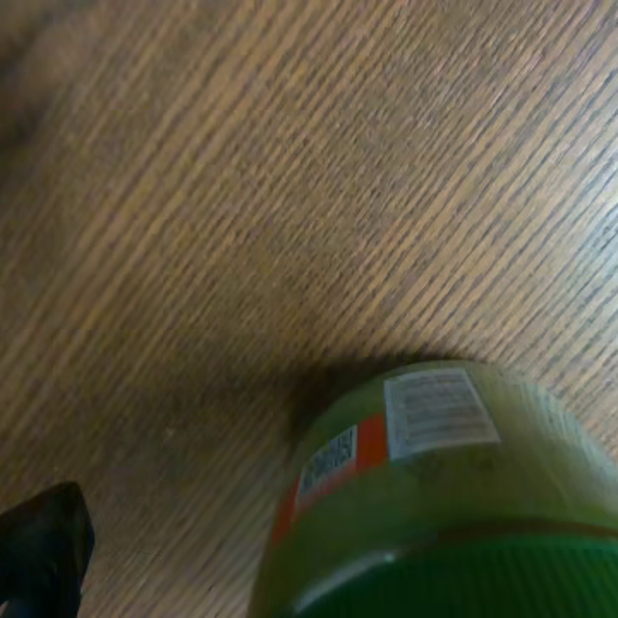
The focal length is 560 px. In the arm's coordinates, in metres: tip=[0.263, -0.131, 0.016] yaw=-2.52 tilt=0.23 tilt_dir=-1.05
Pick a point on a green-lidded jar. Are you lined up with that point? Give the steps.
Green-lidded jar: pixel (460, 512)
Where the gripper would land: (374, 444)
Gap right in the image: about 0.010 m
Gap up in the image: about 0.016 m (measured parallel to the ground, though from here the point appears below the landing spot)
Image right, in the arm's axes = (cos(yaw), sin(yaw)) = (cos(-2.52), sin(-2.52)) = (-0.813, -0.582)
Image up, in the arm's axes = (-sin(yaw), cos(yaw)) = (0.582, -0.813)
Move = gap right * image right + gap up * image up = 0.010 * (-0.813, -0.582) + 0.016 * (0.582, -0.813) = (0.001, -0.019) m
Target = tip + move = (0.263, -0.131) + (0.001, -0.019) = (0.264, -0.150) m
Distance to move = sqrt(0.001^2 + (-0.019)^2) = 0.019 m
Lined up (within 0.02 m)? 0.019 < 0.02, so yes
